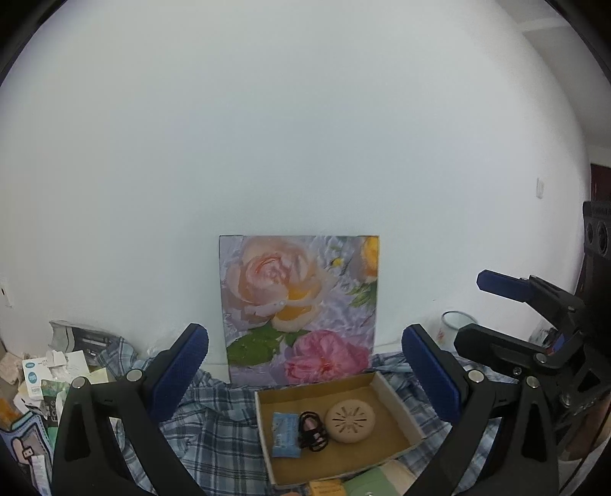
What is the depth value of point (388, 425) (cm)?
31.9 cm

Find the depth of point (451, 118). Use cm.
43.8 cm

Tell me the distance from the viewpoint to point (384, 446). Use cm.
27.7 cm

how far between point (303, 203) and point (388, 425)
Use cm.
43.5 cm

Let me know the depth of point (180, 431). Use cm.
25.6 cm

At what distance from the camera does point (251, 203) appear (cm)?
39.4 cm

